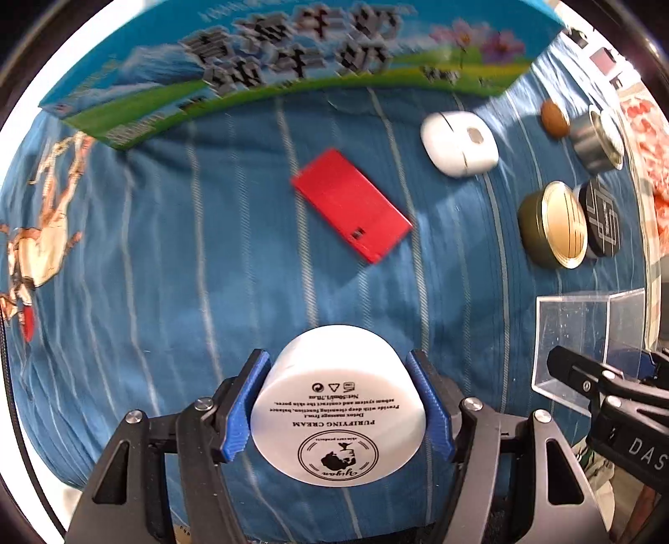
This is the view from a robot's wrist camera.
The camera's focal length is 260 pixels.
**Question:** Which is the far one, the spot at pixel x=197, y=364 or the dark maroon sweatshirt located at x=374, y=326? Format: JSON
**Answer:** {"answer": null}

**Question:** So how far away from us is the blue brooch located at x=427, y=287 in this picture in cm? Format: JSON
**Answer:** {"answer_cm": null}

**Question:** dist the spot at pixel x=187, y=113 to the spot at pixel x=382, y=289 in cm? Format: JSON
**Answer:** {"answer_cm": 19.8}

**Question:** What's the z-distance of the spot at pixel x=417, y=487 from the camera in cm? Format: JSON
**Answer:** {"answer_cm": 16.5}

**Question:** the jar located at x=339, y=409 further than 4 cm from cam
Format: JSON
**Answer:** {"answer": true}

